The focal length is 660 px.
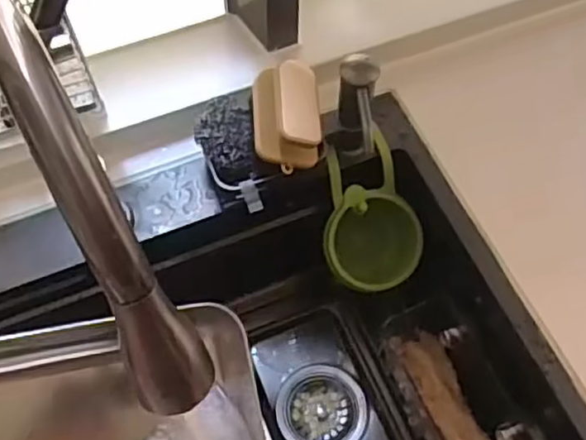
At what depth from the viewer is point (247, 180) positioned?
62.2 cm

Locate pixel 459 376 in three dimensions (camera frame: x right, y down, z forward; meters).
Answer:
(0.180, 0.169, 0.709)

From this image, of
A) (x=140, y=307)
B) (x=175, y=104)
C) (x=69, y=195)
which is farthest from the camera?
(x=175, y=104)

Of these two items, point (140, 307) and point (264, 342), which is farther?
point (264, 342)

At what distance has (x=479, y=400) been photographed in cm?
69.2

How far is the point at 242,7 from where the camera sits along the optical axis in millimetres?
720

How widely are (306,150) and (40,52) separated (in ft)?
1.057

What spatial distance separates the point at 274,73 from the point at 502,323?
318 mm

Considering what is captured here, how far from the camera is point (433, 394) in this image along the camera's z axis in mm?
682

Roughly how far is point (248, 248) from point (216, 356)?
36.4 centimetres

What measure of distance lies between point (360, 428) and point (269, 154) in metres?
0.375

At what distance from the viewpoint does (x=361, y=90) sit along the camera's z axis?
596mm

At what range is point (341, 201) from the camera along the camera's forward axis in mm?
695

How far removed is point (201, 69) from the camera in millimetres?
713

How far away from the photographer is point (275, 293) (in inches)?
32.98

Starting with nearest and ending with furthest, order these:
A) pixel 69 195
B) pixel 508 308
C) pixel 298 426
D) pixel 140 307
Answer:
pixel 69 195 → pixel 140 307 → pixel 508 308 → pixel 298 426

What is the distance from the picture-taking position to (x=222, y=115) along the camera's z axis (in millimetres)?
642

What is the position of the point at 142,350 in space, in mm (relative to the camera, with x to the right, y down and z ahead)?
(-86, 74, 373)

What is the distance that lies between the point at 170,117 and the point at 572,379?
0.460 meters

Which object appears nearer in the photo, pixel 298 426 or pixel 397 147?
pixel 397 147

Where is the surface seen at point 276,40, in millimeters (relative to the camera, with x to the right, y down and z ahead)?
(-17, -189, 688)

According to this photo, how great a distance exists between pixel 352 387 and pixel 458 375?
0.483 feet

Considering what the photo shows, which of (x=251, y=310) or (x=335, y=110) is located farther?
(x=251, y=310)
